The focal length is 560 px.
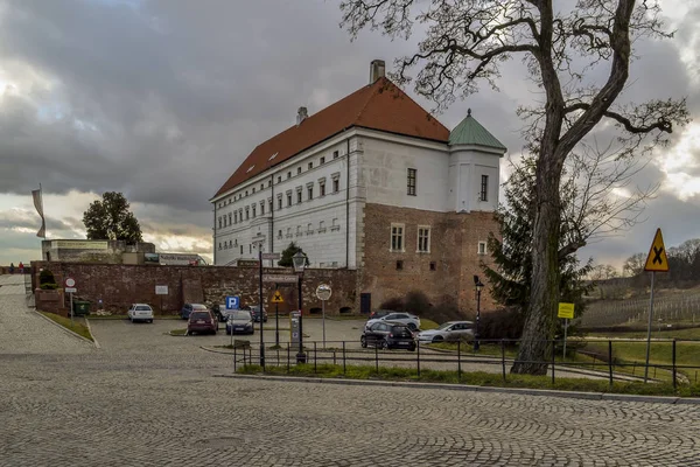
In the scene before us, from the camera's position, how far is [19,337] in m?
26.6

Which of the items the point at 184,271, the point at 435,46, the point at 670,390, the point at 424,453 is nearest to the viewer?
the point at 424,453

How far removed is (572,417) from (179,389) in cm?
913

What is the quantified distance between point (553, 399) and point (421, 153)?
146 feet

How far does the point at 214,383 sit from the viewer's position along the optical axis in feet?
49.4

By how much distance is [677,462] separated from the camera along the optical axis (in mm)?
6516

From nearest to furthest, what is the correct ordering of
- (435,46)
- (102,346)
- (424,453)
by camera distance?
(424,453) < (435,46) < (102,346)

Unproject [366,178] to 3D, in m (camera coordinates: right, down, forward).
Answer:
(1.52, -4.97, 50.44)

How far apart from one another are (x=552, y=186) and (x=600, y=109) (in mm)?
2515

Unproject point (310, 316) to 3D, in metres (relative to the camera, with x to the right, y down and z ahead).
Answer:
(-3.33, 7.10, 47.84)

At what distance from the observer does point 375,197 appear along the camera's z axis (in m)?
50.9

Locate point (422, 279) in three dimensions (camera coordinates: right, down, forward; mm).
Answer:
(6907, 4365, 53250)

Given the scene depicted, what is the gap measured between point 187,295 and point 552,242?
3527cm

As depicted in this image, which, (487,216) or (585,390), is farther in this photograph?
(487,216)

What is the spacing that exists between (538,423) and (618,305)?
2895 inches

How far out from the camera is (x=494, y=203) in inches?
2141

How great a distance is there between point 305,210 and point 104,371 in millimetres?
41377

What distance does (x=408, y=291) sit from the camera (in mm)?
52031

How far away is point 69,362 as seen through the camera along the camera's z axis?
20.3m

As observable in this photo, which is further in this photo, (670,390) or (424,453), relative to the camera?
(670,390)

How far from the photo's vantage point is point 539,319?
16047mm

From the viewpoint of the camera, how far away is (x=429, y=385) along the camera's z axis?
43.5 ft

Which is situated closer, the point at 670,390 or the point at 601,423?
the point at 601,423
